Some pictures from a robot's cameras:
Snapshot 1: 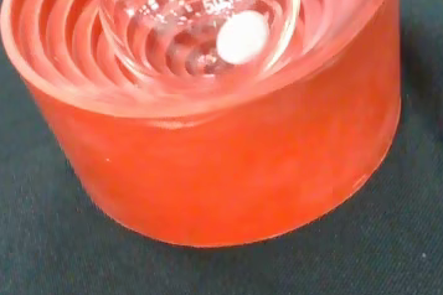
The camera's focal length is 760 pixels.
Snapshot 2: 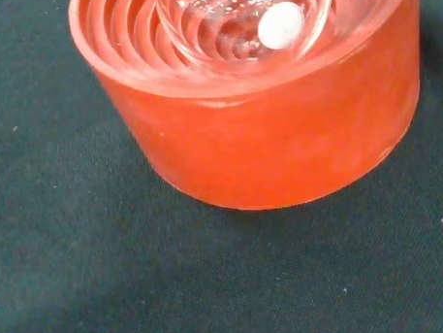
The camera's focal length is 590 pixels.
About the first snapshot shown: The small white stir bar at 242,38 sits 17 centimetres from the camera.
